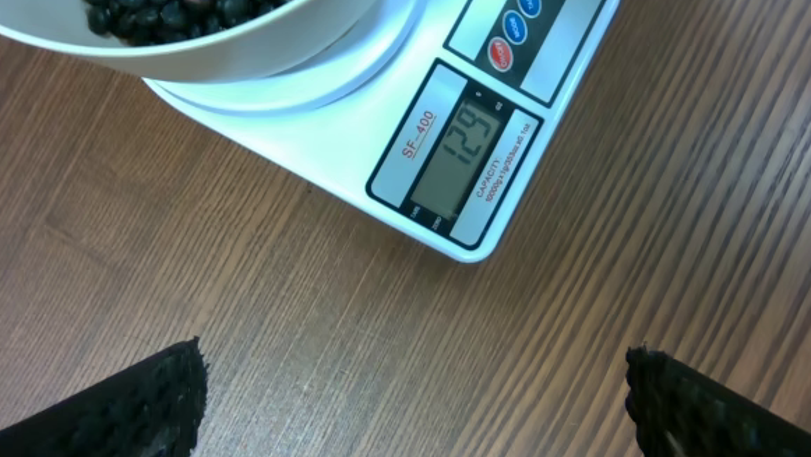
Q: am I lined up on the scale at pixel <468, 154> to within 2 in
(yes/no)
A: Yes.
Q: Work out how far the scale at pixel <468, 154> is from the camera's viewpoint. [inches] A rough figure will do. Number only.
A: 8
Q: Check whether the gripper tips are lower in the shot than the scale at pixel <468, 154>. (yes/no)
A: Yes.
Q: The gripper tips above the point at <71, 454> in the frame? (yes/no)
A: Yes.
